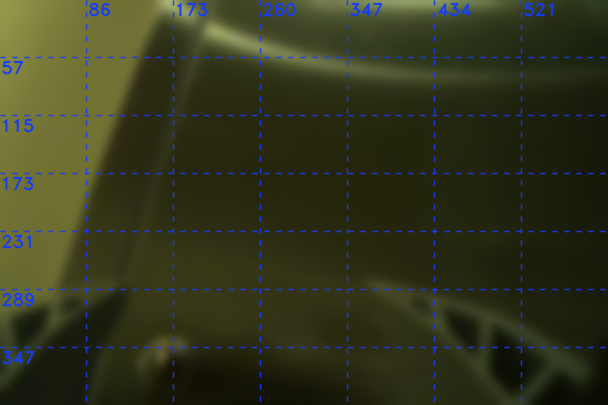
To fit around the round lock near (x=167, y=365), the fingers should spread 2.0 cm.
